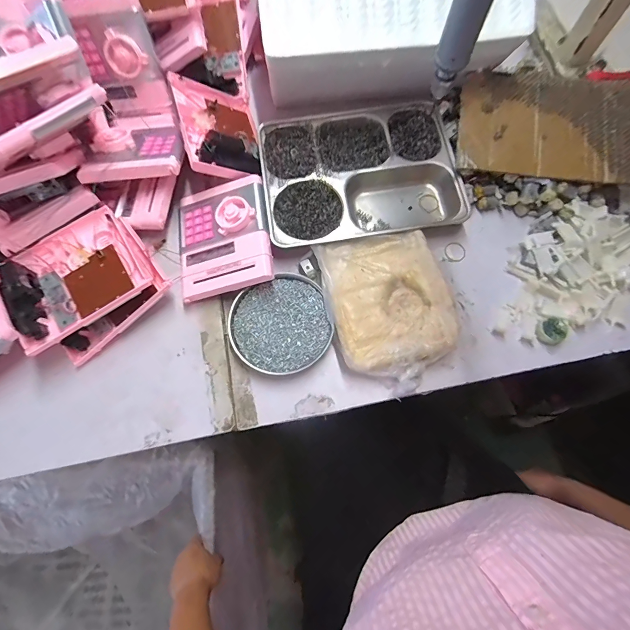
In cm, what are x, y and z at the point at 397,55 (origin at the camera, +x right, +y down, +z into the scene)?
(10.9, -34.5, 46.0)

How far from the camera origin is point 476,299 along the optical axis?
1.583 ft

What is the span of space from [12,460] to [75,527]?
0.337 m

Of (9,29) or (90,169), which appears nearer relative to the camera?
(90,169)

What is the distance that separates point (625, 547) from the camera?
0.790 feet

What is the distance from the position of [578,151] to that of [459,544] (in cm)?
52.4

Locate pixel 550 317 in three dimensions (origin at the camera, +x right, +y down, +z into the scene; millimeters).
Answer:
(316, 3, 465)

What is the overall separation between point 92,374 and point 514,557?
504 mm

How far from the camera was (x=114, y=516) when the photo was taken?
653 mm

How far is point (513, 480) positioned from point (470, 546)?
0.256 meters

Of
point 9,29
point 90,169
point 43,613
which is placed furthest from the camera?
point 43,613

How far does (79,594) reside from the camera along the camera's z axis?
953 millimetres

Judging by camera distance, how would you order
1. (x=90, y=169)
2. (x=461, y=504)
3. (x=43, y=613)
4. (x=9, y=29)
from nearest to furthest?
(x=461, y=504) < (x=90, y=169) < (x=9, y=29) < (x=43, y=613)

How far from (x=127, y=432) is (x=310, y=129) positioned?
0.499 m

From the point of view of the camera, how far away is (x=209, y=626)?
1.466 ft

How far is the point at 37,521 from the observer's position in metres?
0.666

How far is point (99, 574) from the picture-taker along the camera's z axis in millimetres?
987

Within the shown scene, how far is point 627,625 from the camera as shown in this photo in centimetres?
18.9

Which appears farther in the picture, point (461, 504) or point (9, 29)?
point (9, 29)

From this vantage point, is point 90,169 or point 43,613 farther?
point 43,613

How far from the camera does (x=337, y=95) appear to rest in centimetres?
56.0

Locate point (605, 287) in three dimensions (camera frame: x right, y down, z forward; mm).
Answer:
(393, -37, 469)

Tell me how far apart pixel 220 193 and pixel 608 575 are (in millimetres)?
540
